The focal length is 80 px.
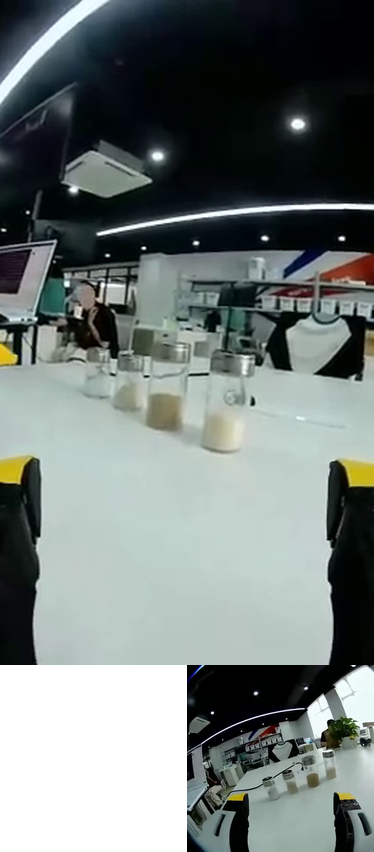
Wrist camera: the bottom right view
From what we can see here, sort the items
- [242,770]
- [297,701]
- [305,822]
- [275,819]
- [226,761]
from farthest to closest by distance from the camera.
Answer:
[226,761] > [242,770] > [297,701] > [275,819] > [305,822]

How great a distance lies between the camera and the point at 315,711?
10.317 feet

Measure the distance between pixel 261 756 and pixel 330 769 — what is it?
4467 mm

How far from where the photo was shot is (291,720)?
5187 mm

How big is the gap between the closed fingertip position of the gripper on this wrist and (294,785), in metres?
0.191

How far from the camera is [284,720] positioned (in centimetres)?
510.3

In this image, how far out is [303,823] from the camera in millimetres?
152

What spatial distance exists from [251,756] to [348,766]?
4554mm

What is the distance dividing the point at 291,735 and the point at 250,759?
299.8cm

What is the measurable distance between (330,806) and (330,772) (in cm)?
17.2

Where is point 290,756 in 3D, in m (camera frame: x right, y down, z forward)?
(0.148, -0.031, 1.176)

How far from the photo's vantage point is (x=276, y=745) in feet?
4.222

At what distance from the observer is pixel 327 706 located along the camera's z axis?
2.371m

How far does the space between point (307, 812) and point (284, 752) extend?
1.058m

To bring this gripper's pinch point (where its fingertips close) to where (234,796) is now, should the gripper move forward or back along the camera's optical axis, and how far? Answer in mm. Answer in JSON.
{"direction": "back", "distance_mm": 32}

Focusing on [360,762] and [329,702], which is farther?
[329,702]

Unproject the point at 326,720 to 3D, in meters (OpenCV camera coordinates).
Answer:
(1.856, -1.588, 2.773)

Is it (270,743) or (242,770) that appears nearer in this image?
(242,770)

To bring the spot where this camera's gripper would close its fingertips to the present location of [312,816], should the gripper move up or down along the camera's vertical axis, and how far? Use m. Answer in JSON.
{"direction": "down", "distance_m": 0.103}

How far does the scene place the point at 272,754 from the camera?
1.259 metres

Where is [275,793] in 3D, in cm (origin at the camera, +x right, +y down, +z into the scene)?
(-2.3, 13.4, 29.0)

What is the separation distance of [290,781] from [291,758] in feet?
2.596

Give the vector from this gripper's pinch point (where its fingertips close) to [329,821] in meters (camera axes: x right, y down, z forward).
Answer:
(0.092, 0.101, 0.001)

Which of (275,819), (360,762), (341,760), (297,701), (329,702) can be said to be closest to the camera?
(275,819)

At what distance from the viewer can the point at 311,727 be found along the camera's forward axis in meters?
3.991

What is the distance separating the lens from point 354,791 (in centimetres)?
16.4
